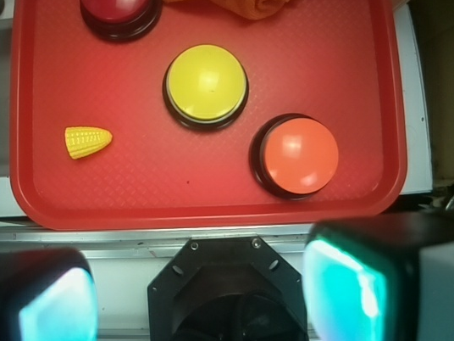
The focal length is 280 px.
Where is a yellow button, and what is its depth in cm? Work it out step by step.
Position in the image: (205, 84)
Edges: (205, 44), (205, 130)
Span in the image = 130 − 44 = 86 px
Real span ≈ 8.1 cm
Depth = focal length × real span ÷ span in the image = 280 × 8.1 ÷ 86 = 26.4 cm
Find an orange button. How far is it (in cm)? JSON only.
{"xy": [299, 156], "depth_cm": 25.8}
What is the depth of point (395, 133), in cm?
28.3
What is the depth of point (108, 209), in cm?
28.9
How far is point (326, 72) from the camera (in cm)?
29.5
